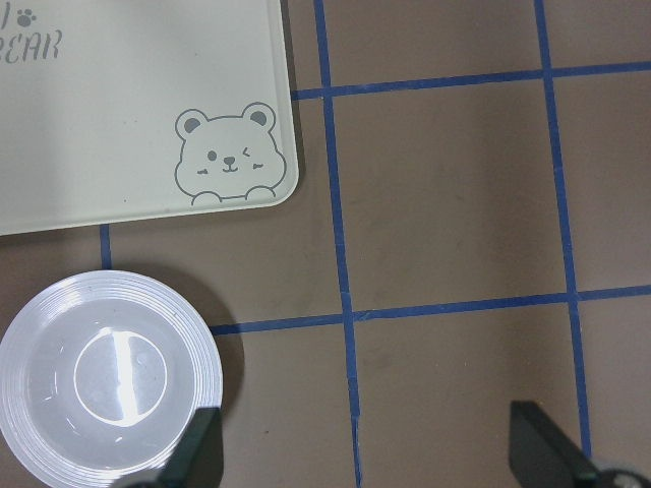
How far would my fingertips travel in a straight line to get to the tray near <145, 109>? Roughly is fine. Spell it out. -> Forty-four centimetres.
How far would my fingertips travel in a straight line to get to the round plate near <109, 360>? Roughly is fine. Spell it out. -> Forty centimetres.
